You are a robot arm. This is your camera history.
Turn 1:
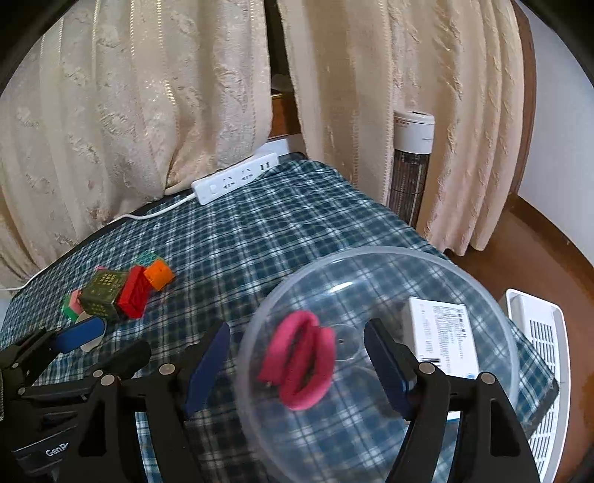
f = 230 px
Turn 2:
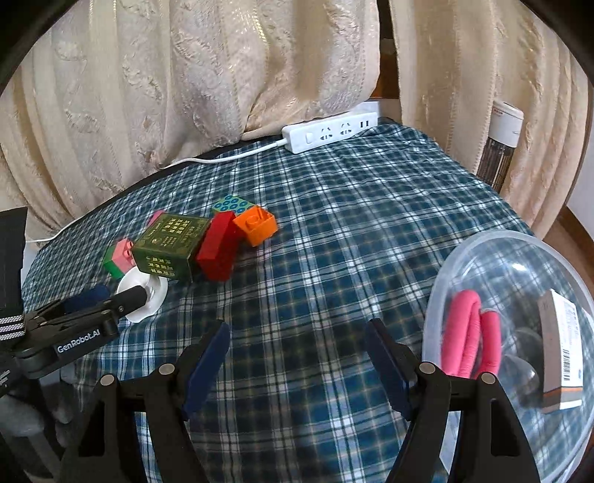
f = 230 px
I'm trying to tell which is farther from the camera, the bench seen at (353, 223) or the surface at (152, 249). bench seen at (353, 223)
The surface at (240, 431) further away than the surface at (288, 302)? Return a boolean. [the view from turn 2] false
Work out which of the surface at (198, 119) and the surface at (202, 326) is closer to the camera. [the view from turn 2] surface at (202, 326)
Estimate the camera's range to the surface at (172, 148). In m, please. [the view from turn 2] 0.379
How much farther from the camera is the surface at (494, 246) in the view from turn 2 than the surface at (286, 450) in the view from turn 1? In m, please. 0.021
